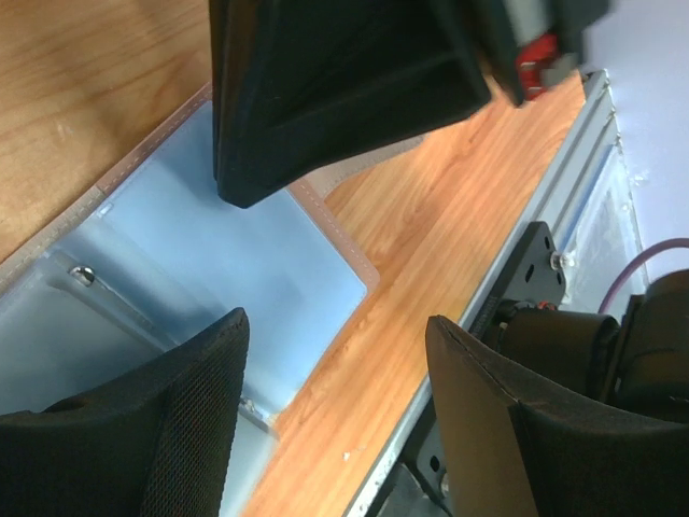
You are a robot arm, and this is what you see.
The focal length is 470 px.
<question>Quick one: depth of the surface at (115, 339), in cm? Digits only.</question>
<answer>12.5</answer>
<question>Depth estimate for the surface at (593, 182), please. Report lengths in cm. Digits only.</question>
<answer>42.2</answer>
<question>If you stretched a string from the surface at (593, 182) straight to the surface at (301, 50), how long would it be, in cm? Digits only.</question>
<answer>40.1</answer>
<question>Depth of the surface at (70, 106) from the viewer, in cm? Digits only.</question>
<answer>12.9</answer>
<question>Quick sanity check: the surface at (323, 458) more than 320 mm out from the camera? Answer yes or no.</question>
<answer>No</answer>
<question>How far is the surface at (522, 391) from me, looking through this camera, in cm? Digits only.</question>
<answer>8.4</answer>
